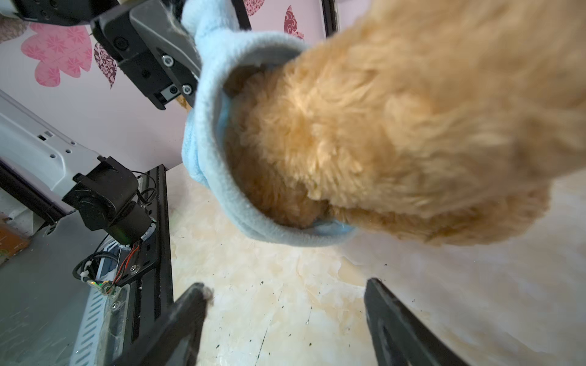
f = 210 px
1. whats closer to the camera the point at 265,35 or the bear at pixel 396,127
the bear at pixel 396,127
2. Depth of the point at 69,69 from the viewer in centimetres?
49.8 centimetres
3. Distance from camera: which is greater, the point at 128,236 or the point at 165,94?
the point at 128,236
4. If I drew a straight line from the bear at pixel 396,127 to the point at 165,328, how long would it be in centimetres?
8.6 centimetres
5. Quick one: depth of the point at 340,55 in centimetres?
5.5 centimetres
